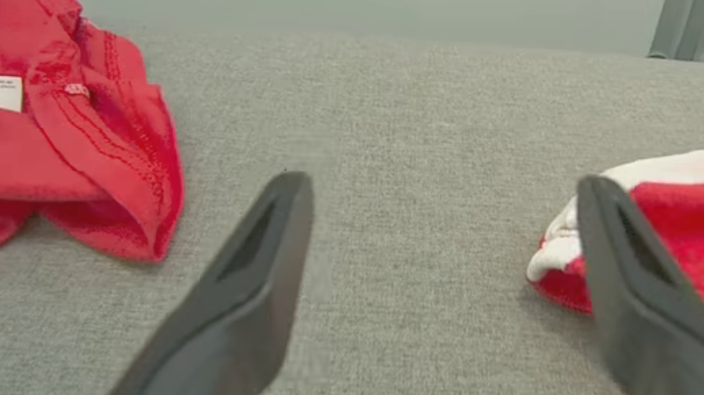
Could you estimate how far the spot at (166, 126) is from the camera? 0.284 meters
I'd like the distance from the camera to the spot at (541, 94). 0.346 meters
delta depth the spot at (358, 61) vs the spot at (447, 200)? 0.108 meters
What's the z-distance of the spot at (335, 189) from the camera? 0.275 meters
Of the spot at (430, 299) and the spot at (355, 12), is the latter farther from the camera? yes
How much distance lies between the spot at (447, 200) and the spot at (166, 126), point to point? 0.121 meters
Estimate, in the real 3D scene, the distance from the spot at (335, 189) to the spot at (358, 61). 0.127 meters
